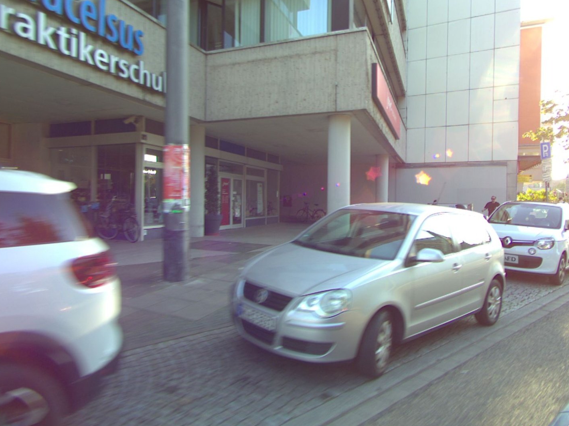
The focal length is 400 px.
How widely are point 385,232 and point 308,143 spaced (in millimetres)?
11387

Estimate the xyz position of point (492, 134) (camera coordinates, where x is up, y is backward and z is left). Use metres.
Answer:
(4.13, -22.08, -11.27)

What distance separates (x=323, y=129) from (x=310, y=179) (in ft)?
43.8

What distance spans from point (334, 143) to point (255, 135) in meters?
4.69

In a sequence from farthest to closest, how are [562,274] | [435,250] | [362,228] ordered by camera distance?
[562,274], [362,228], [435,250]

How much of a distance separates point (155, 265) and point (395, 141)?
13.0 meters

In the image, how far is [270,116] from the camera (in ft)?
37.0

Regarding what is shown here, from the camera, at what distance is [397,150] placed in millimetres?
18869

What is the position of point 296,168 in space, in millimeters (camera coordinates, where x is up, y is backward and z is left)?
(2927, -27145, -774)

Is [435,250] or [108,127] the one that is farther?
[108,127]

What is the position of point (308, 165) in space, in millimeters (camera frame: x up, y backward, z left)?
(3040, -26765, -1597)

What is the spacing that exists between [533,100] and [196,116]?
166 feet

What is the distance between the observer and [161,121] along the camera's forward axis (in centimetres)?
1185

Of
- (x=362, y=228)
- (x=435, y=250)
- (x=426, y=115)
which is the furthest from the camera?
(x=426, y=115)

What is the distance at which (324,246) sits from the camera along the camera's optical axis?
4351 mm

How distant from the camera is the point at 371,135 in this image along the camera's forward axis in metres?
14.6

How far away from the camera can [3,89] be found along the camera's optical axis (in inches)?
328

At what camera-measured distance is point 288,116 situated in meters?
11.3

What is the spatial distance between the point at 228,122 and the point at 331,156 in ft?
11.3

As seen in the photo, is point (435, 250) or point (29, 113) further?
point (29, 113)

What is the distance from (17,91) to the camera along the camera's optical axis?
27.8 feet

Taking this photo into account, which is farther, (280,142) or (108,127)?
(280,142)

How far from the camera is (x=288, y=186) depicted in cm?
2745
